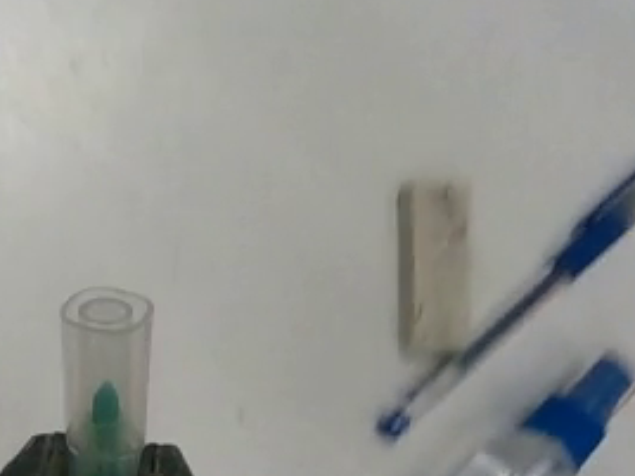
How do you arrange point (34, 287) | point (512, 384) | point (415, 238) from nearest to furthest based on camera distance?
point (34, 287)
point (415, 238)
point (512, 384)

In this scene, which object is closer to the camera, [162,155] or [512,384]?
[162,155]

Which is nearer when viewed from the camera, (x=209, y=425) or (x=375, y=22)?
(x=209, y=425)

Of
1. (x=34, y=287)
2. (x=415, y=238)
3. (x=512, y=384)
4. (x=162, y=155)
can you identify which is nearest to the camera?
(x=34, y=287)

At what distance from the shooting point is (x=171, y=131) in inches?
11.49

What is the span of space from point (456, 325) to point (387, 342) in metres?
0.023

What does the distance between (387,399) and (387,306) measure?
0.031 m

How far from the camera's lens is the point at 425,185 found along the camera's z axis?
1.036ft

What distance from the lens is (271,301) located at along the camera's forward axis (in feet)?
0.986

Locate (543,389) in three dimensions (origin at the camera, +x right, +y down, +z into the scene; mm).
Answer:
(78, 54, 339)

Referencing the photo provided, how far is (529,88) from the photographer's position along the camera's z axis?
347 mm

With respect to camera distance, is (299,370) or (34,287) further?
(299,370)

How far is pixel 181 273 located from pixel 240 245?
22 mm

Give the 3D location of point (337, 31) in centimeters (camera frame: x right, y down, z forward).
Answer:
(0.5, -6.6, 31.8)

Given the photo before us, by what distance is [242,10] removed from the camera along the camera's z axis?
1.002 ft

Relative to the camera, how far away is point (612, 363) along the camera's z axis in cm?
33.1

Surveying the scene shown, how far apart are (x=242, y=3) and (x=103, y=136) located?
6.3 cm

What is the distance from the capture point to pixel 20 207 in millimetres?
270

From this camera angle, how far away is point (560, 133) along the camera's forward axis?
0.350 meters

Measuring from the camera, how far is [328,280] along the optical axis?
1.014 ft

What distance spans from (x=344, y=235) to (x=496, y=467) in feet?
0.302

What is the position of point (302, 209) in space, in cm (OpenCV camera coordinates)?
(-0.6, -0.9, 30.8)

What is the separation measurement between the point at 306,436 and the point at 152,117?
11.3 centimetres
